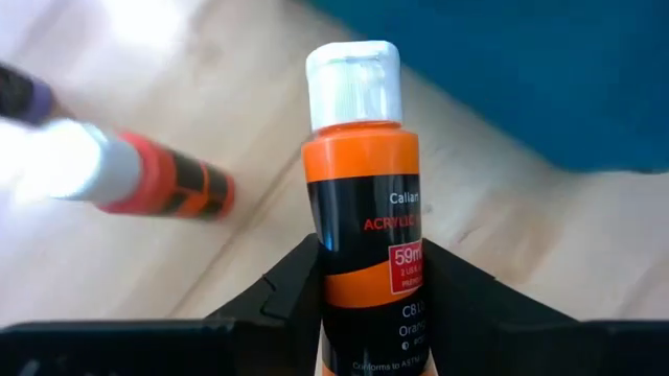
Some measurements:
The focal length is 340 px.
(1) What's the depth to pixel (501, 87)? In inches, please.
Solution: 7.6
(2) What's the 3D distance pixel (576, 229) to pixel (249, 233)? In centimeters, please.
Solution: 18.2
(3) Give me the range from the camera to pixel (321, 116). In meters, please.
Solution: 0.088
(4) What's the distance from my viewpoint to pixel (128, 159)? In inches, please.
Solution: 4.8
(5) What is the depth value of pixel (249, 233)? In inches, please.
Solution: 8.0
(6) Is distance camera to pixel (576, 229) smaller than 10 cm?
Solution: No.
